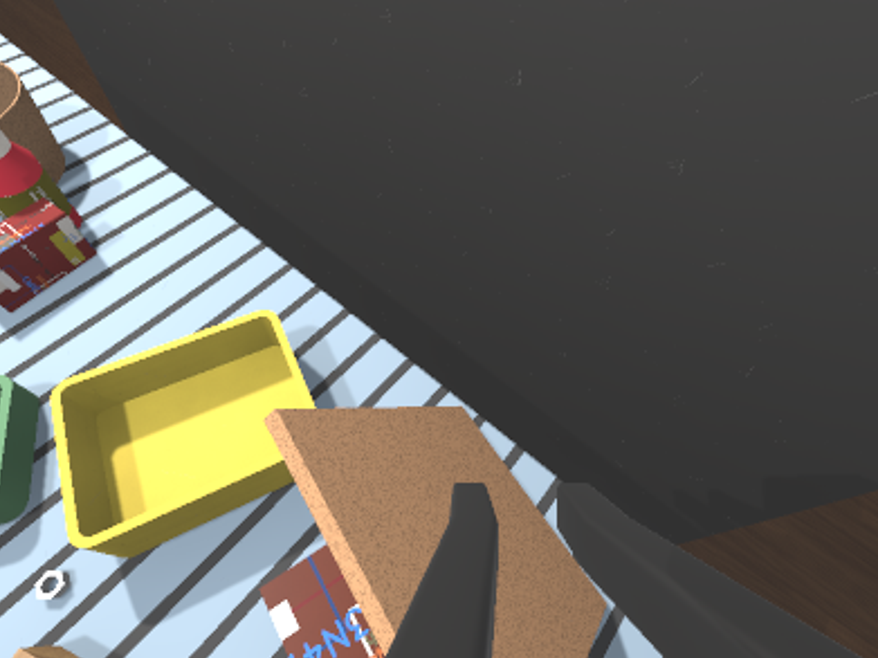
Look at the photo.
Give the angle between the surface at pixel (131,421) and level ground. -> 0°
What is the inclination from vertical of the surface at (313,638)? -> 90°
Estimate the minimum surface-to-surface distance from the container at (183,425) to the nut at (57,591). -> 2.3 centimeters
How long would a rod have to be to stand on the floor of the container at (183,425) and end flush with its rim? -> 3.9 centimeters
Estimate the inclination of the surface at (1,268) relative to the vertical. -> 1°
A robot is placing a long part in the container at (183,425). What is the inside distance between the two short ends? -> 12.1 centimeters
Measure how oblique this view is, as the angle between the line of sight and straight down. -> 31°
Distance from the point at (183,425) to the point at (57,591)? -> 10.1 centimeters
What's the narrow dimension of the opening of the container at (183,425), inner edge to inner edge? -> 9.0 centimeters
